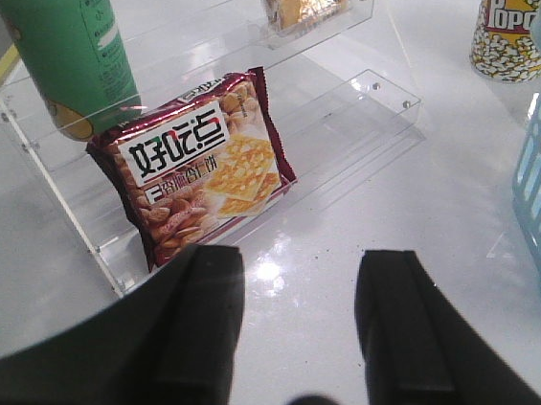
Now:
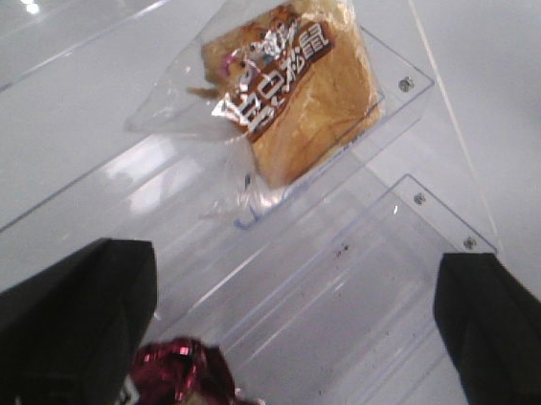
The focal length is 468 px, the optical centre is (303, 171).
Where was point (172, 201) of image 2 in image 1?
hidden
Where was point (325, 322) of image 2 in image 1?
[317, 147]
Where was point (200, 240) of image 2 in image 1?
hidden
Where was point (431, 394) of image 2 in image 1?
[383, 177]
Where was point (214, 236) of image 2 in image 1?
hidden
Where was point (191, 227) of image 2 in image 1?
hidden
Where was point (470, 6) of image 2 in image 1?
[414, 6]
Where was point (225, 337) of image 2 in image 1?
hidden
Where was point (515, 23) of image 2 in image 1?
[443, 15]
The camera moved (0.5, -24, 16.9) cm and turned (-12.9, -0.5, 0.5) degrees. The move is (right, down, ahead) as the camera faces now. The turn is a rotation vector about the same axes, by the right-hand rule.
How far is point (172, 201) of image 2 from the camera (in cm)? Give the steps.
Same point in image 1: hidden, so can't triangulate
Depth by eye ≈ 36.9 cm
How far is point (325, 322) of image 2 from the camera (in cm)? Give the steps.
Same point in image 1: (317, 147)
Lens distortion: small
Corrected for the turn = (317, 147) rotated by (12.9, 0.5, -0.5) degrees = (321, 38)
Shift in y = 38 - 322 = -284 px
Pixels from centre = 38 - 171 = -133 px
Depth = (focal length · move down - pixels from centre · move ahead) / shift = (468 · (-24) - (-133) · 16.9) / (-284) = (-11232 - (-2247.7)) / (-284) = -8984.3 / (-284) = 31.6 cm
